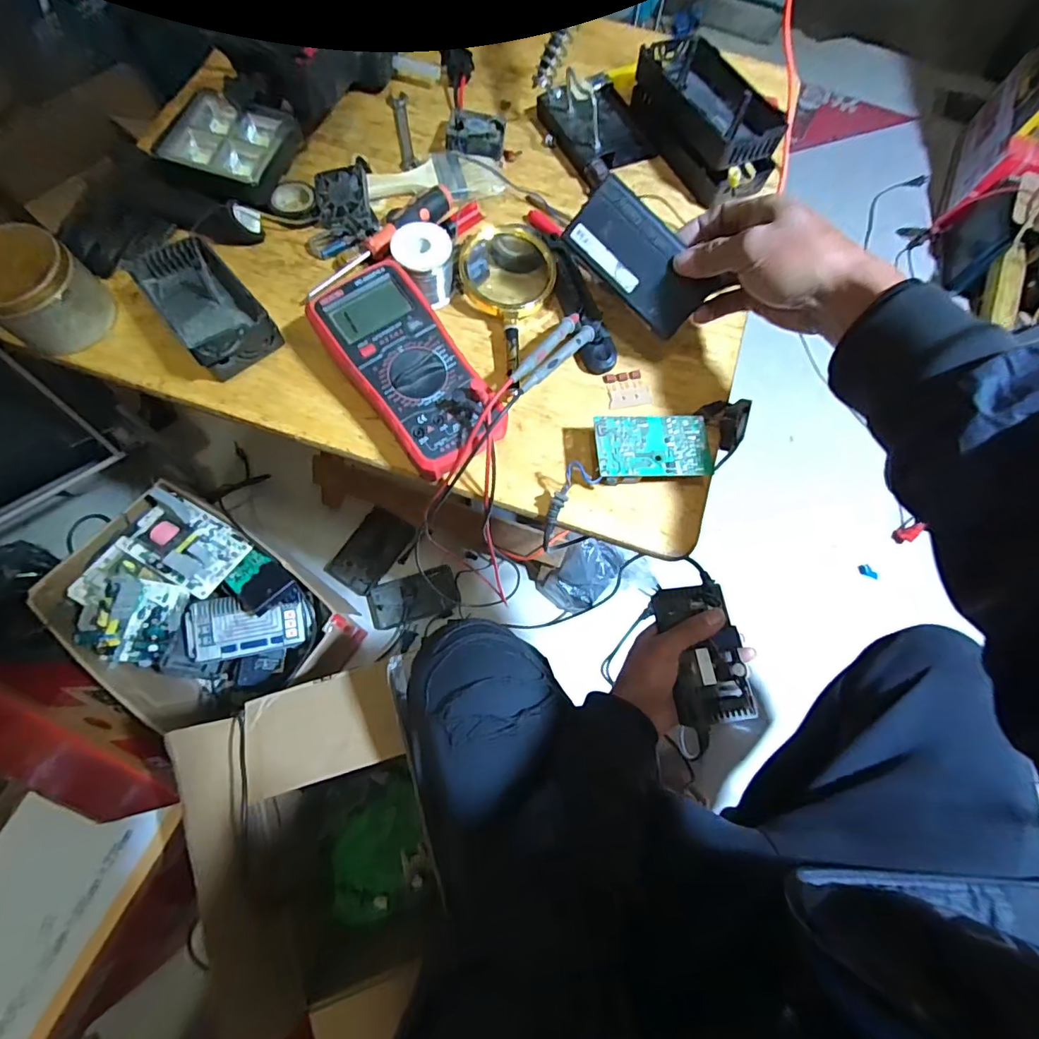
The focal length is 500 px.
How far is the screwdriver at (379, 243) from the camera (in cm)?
47.6
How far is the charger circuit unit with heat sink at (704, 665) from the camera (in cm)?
48.6
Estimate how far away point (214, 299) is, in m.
0.419
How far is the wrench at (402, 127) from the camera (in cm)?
55.0
